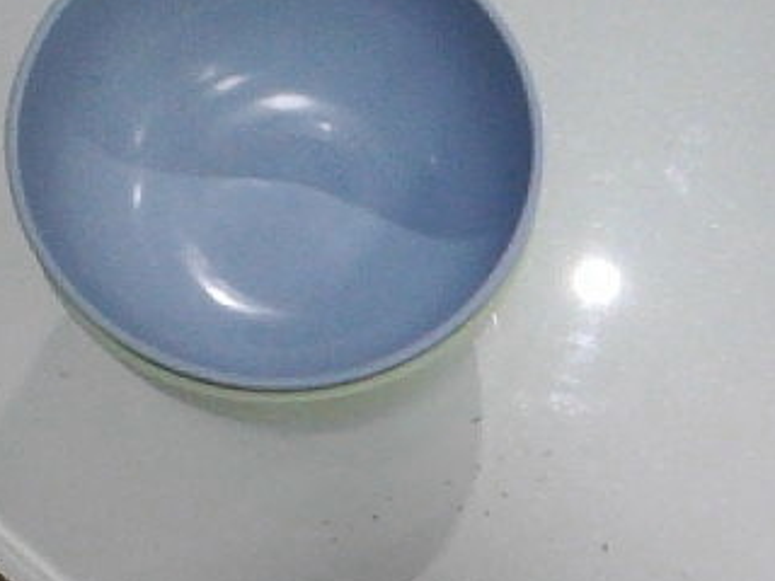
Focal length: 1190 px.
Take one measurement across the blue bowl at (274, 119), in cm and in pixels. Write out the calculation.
True size ≈ 13.5 cm
Opposite edges: (8, 148), (536, 148)
Size in the image = 536 - 8 = 528 px
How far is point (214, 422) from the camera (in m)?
0.35
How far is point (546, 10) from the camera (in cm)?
42.6
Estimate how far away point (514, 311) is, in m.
0.37
